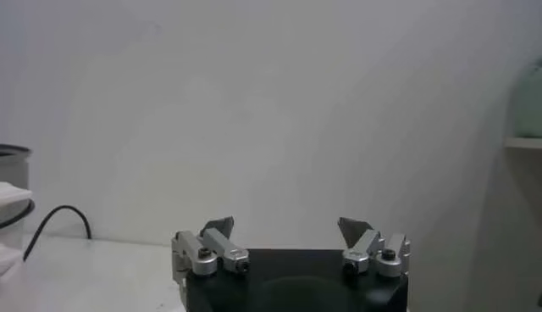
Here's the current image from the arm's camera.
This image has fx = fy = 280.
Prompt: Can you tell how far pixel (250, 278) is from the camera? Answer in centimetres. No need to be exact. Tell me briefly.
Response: From the viewpoint of this photo, pixel (250, 278) is 14 cm away.

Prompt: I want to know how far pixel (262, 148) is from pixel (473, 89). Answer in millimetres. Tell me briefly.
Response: A string stretched from pixel (262, 148) to pixel (473, 89) would measure 430 mm.

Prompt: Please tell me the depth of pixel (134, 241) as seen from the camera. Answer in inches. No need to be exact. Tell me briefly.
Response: The distance from the camera to pixel (134, 241) is 24 in.

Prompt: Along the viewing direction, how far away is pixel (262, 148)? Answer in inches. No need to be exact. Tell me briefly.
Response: The estimated depth of pixel (262, 148) from the camera is 23 in.

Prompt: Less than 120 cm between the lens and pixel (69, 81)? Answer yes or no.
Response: Yes

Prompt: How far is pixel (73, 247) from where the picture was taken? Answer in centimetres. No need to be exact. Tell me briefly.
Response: In camera coordinates, pixel (73, 247) has a depth of 57 cm.

